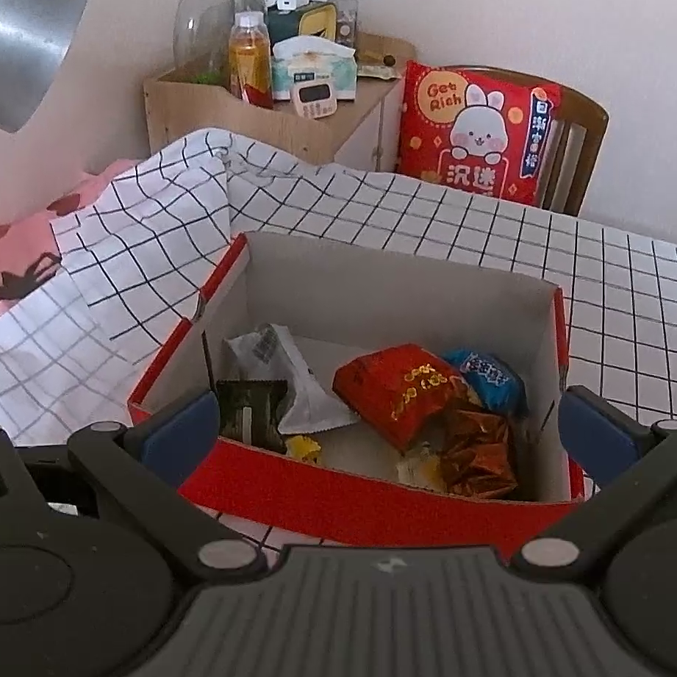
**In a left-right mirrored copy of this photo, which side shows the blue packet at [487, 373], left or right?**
left

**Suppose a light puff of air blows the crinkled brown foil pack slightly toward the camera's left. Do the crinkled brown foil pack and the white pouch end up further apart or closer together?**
closer together

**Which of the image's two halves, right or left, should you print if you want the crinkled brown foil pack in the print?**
right

